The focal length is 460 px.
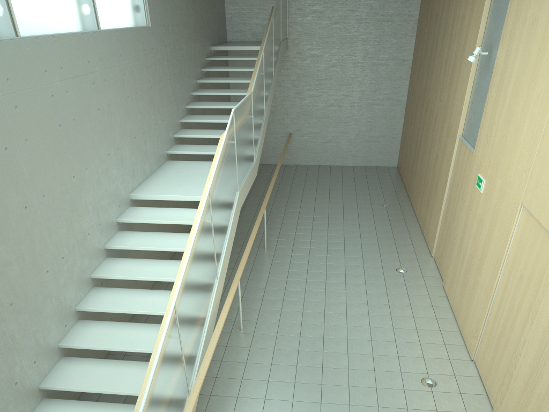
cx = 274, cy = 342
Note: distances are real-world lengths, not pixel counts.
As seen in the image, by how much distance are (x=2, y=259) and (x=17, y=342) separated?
0.76 metres

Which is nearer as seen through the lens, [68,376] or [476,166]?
[68,376]

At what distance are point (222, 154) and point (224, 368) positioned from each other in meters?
2.52

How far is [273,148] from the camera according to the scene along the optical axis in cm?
1304

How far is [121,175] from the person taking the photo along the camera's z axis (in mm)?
6096

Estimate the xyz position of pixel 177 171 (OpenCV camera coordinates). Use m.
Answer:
(-1.55, -2.71, 7.23)

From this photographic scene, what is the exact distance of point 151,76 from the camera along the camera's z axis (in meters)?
6.93

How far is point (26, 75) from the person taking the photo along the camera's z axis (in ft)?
13.4

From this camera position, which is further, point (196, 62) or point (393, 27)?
point (393, 27)

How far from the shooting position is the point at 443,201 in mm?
7656

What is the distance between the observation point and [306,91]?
12.1 m

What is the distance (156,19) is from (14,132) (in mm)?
4332

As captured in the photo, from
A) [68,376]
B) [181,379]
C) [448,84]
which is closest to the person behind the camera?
[181,379]

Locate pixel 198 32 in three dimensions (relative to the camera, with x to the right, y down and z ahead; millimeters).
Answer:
(-1527, -6237, 9170)

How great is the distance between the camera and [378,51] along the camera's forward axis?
11.4m

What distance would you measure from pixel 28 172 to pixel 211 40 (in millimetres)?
7939

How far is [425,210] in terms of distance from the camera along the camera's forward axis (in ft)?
29.3

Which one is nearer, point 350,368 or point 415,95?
point 350,368

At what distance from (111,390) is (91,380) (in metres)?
0.30

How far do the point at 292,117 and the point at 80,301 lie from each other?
31.6 feet

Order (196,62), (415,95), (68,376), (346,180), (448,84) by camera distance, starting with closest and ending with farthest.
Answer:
(68,376) < (448,84) < (196,62) < (415,95) < (346,180)

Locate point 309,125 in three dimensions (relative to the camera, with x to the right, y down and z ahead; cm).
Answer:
(97, -599, 1257)

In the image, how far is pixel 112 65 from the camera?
5.67 metres
